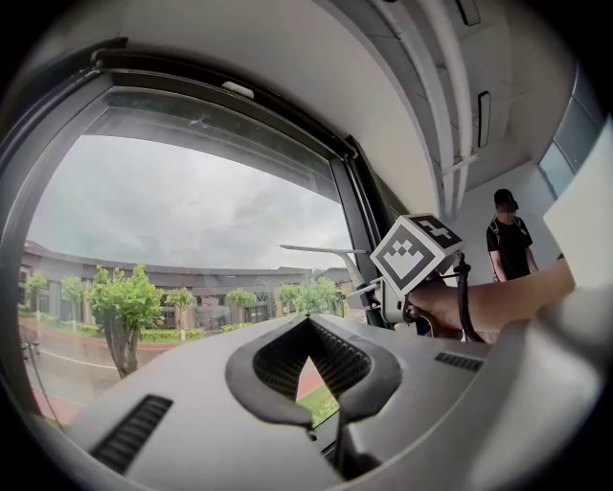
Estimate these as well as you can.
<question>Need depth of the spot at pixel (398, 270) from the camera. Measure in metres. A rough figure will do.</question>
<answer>Approx. 0.14 metres</answer>
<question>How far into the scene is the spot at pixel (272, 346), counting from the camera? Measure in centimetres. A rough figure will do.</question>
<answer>Approx. 7 centimetres</answer>
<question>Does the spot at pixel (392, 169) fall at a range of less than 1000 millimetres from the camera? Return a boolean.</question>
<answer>True</answer>
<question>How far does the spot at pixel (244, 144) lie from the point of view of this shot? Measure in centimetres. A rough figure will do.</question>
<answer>Approx. 31 centimetres</answer>
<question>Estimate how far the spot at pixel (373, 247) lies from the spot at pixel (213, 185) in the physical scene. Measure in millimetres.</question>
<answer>Approx. 424 millimetres</answer>
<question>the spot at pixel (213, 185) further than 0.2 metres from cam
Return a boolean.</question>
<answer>True</answer>
